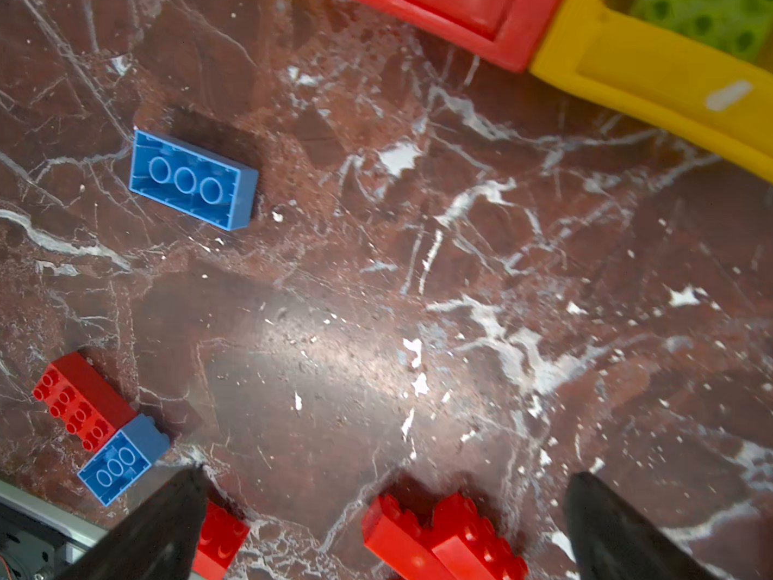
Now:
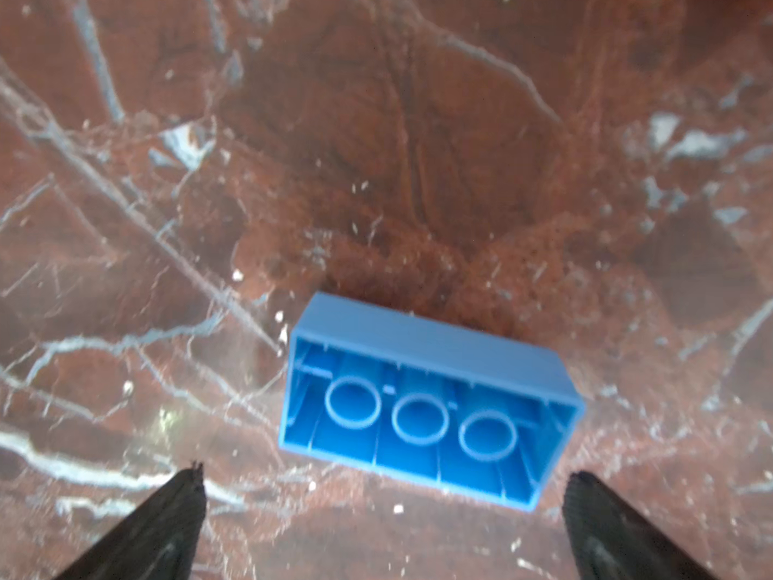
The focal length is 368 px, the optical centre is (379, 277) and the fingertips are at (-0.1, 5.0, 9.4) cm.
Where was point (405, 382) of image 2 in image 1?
[180, 162]
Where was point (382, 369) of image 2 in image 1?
[173, 156]
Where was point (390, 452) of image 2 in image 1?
[175, 198]
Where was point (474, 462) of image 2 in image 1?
[206, 205]
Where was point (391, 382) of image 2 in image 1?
[175, 161]
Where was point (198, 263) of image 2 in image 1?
[119, 120]
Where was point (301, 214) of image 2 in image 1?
[162, 99]
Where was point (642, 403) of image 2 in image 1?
[308, 211]
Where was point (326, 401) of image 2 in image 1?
[149, 168]
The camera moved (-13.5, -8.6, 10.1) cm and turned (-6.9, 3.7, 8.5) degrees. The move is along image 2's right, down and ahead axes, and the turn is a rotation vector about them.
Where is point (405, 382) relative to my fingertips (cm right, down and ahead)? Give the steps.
In image 1: (180, 162)
Lens distortion: small
Without the rotation = (180, 162) rotated by (6.9, -3.7, -8.5) degrees = (119, 141)
Shift in x = 119 - 405 = -286 px
Pixels from centre = 119 - 379 = -260 px
Depth = (focal length × move right - pixels from centre × move ahead) / shift = (368 × (-13.5) - (-260) × 10.1) / (-286) = (-4968 - (-2626)) / (-286) = -2342 / (-286) = 8.2 cm
Right of the camera = (x - centre x) × depth / focal length = (405 - 379) × 8.2 / 368 = 0.6 cm
Down from the camera = (y - centre y) × depth / focal length = (382 - 277) × 8.2 / 368 = 2.3 cm
Offset = (right, down, depth) - fingertips = (0.6, 2.3, 8.2) - (-0.1, 5.0, 9.4) = (0.7, -2.7, -1.2) cm
Would closing now pinch that exact spot? no
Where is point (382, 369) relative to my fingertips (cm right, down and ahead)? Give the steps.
In image 1: (173, 156)
Lens distortion: small
Without the rotation = (173, 156) rotated by (6.9, -3.7, -8.5) degrees = (110, 136)
Shift in x = 110 - 382 = -272 px
Pixels from centre = 110 - 379 = -269 px
Depth = (focal length × move right - pixels from centre × move ahead) / shift = (368 × (-13.5) - (-269) × 10.1) / (-272) = (-4968 - (-2716.9)) / (-272) = -2251.1 / (-272) = 8.3 cm
Right of the camera ≈ 0.1 cm
Down from the camera ≈ 1.9 cm
Offset = (right, down, depth) - fingertips = (0.1, 1.9, 8.3) - (-0.1, 5.0, 9.4) = (0.2, -3.1, -1.1) cm
Would closing now pinch that exact spot? no
